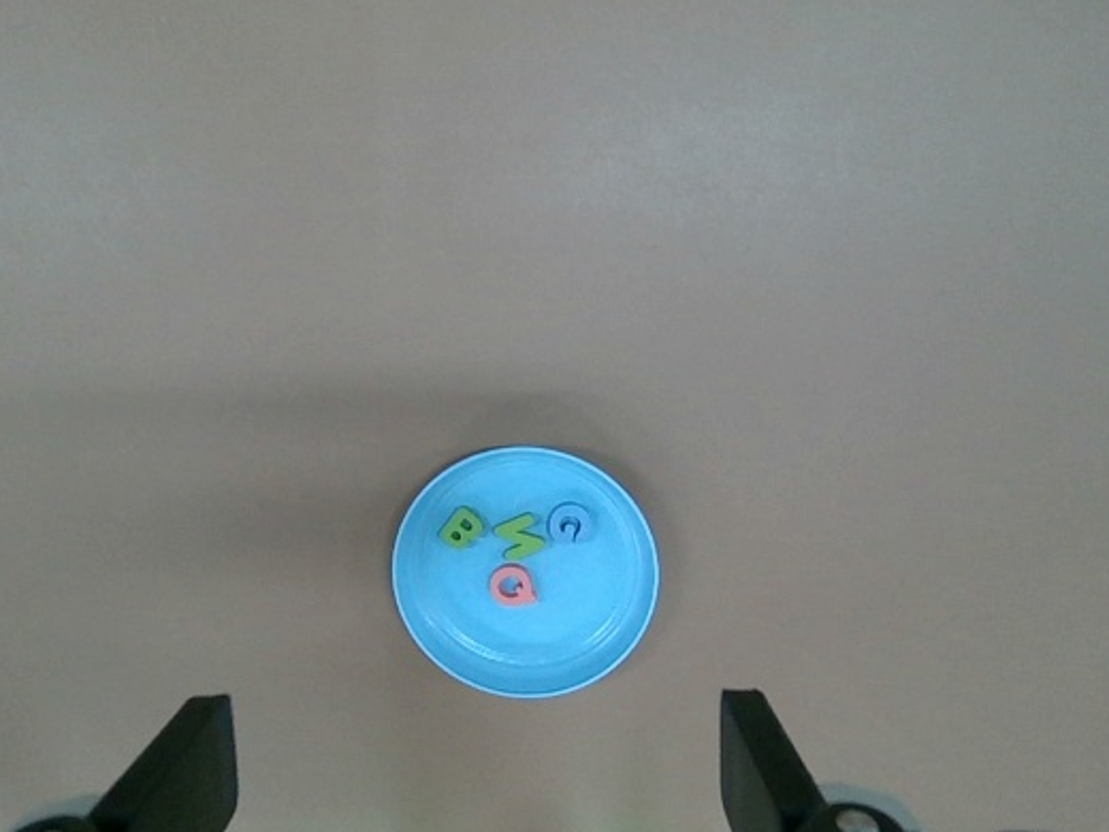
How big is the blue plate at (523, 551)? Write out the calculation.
True size ≈ 19.7 cm
Opposite edges: (393, 571), (657, 571)
Size in pixels = 657 - 393 = 264 px
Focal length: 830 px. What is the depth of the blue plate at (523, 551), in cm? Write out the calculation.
Depth = focal length · true size / size in pixels = 830 · 19.7 / 264 = 61.9 cm
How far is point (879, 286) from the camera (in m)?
0.58
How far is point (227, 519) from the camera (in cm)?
64.1
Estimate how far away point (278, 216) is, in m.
0.60
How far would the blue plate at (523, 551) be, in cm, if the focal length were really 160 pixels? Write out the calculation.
Depth = focal length · true size / size in pixels = 160 · 19.7 / 264 = 11.9 cm
